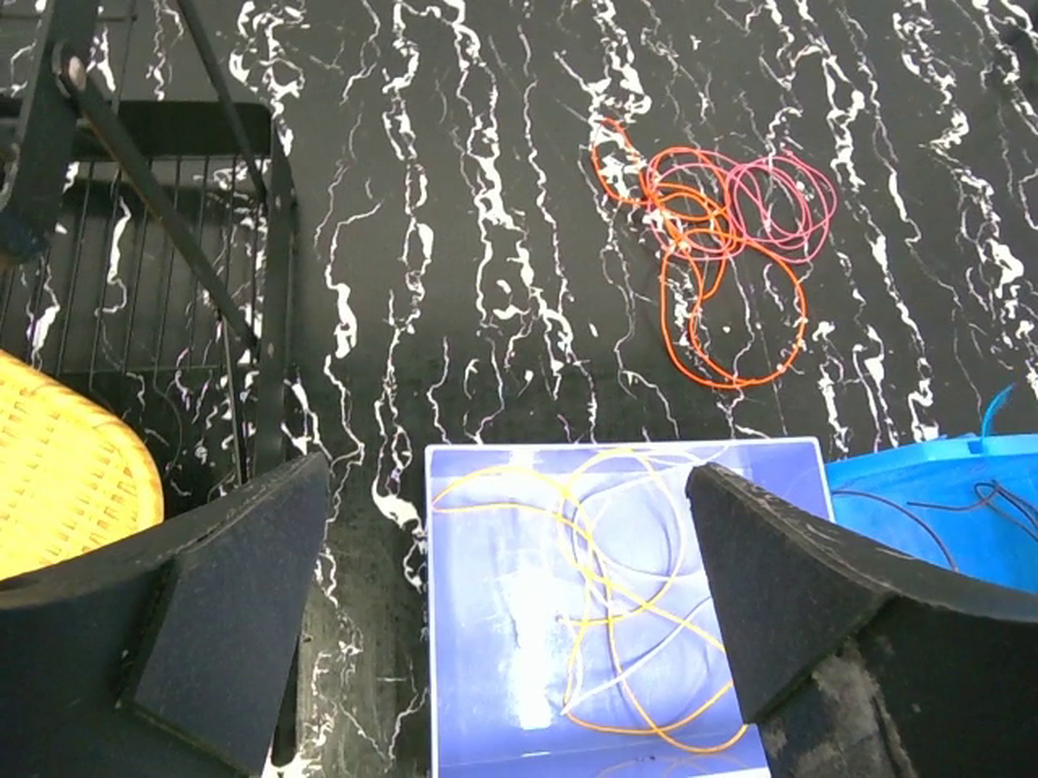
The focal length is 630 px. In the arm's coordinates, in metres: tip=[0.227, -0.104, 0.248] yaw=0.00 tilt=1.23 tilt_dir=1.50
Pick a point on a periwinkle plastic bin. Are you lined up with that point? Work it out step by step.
Periwinkle plastic bin: pixel (503, 584)
Spot straight below the gripper: (443, 567)
Gap right in the picture ~ 0.036 m
Gap up in the picture ~ -0.009 m
Picture right, in the arm's axes = (cos(yaw), sin(yaw)) = (cos(0.00), sin(0.00)) = (1.000, 0.000)
Picture up, in the arm's axes = (-sin(yaw), cos(yaw)) = (0.000, 1.000)
Move = gap right * picture right + gap up * picture up = 0.036 * (1.000, 0.000) + (-0.009) * (0.000, 1.000) = (0.036, -0.009) m
Target = tip + move = (0.227, -0.104) + (0.036, -0.009) = (0.263, -0.113) m
Distance to move = sqrt(0.036**2 + (-0.009)**2) = 0.037 m
Lined up (within 0.02 m)? 0.037 >= 0.02, so no
